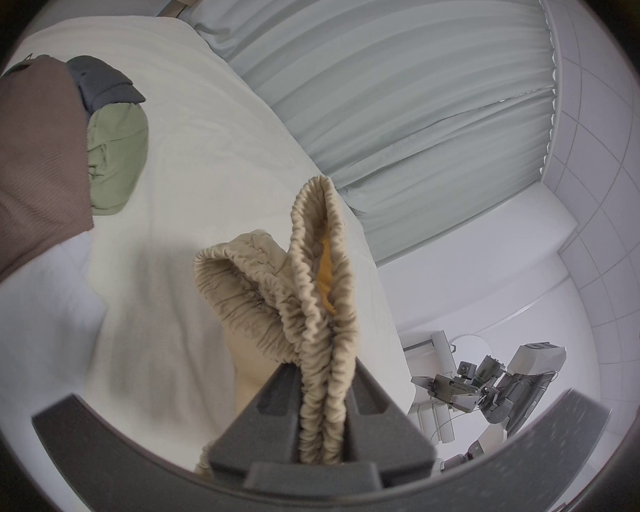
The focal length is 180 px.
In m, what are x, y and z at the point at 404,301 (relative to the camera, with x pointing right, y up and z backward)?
(1.047, -0.565, -2.092)

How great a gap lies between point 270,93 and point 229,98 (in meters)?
0.502

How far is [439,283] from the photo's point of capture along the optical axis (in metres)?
1.932

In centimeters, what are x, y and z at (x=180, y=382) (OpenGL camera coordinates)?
(-12.9, -11.8, -11.9)

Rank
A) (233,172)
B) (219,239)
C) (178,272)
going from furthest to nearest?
(233,172) → (219,239) → (178,272)

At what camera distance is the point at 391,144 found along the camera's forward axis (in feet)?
3.548

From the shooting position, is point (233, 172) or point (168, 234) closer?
point (168, 234)

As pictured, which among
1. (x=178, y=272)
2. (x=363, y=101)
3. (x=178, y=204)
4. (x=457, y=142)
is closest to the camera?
(x=178, y=272)

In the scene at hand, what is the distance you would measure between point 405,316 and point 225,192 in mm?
2377

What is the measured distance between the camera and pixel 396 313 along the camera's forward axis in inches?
83.89

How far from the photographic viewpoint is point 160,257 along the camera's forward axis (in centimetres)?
15.3

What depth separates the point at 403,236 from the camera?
1.867m

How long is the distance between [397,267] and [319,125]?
1786 mm

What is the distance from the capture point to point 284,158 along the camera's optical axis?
0.615 metres

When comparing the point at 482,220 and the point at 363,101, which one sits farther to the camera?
the point at 482,220

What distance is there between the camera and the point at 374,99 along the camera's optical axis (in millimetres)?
822

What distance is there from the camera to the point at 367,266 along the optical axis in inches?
41.71

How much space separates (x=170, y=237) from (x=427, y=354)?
9.072 feet

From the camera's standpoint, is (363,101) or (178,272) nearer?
(178,272)

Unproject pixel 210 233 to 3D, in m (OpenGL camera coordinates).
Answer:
(-0.150, 0.030, -0.223)

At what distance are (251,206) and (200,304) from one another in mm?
215

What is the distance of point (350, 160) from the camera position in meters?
1.185

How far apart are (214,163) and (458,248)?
241.0 cm
